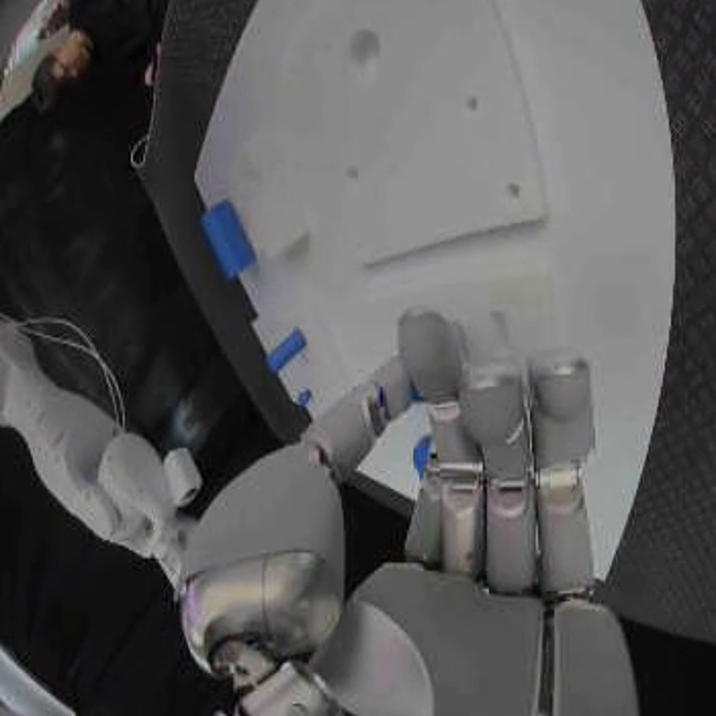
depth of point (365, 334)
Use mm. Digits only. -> 206
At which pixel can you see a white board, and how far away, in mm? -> (432, 144), 103 mm
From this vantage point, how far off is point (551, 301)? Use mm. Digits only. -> 97
